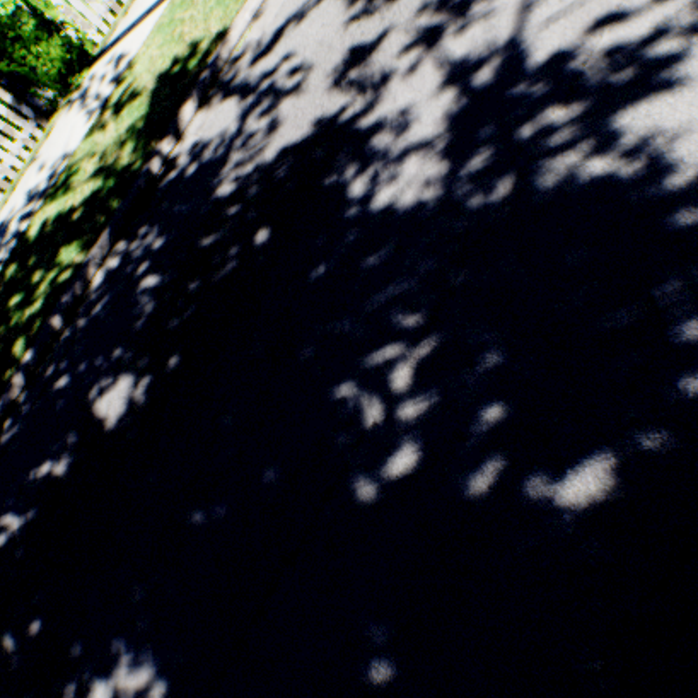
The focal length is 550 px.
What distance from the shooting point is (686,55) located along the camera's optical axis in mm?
3379

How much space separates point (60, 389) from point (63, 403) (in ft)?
0.71

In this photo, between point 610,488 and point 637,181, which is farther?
point 637,181

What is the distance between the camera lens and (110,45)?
27.7 ft

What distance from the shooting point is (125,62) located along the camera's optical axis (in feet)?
26.0

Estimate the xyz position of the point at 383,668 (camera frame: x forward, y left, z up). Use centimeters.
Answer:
(314, -20, -184)

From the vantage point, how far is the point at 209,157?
6.06m

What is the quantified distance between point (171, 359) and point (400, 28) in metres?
3.73

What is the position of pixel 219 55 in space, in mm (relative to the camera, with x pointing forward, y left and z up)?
(6488, 1502, 3438)

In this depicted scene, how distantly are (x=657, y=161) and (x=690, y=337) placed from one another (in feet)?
3.82

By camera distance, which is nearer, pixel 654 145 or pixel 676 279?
pixel 676 279

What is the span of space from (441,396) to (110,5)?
873 centimetres

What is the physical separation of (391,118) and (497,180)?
132cm

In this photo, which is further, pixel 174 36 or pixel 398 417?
pixel 174 36

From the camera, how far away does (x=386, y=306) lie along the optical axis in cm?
402

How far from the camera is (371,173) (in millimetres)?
4581

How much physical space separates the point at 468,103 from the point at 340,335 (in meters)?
2.09

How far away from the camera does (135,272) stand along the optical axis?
6076 mm

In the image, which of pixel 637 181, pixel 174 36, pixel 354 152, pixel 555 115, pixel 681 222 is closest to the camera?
pixel 681 222

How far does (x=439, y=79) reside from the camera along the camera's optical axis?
4520 mm

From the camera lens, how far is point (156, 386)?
5180 mm

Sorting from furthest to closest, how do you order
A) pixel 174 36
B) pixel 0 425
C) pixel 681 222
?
pixel 174 36 > pixel 0 425 > pixel 681 222

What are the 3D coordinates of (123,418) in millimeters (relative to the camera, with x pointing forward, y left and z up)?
(5286, 2121, -666)
